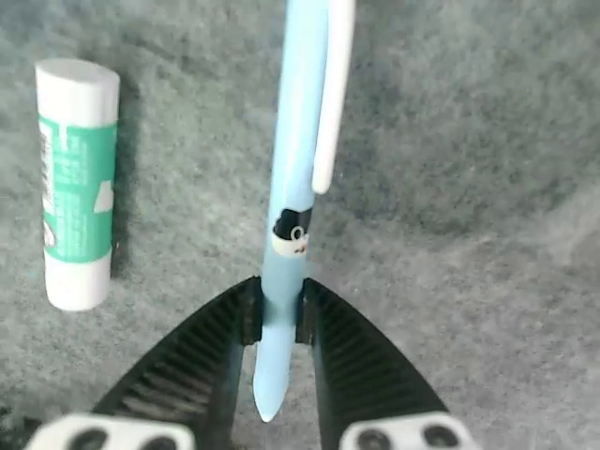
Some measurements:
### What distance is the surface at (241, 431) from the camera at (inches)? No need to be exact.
8 inches

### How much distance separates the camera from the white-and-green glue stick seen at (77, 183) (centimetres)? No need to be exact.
13 centimetres

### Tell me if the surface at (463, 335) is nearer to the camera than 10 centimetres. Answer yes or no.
No

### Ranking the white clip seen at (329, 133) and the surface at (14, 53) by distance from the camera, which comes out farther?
The surface at (14, 53)

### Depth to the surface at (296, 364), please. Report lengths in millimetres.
185 millimetres

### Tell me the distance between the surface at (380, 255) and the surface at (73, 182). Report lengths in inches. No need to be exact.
4 inches

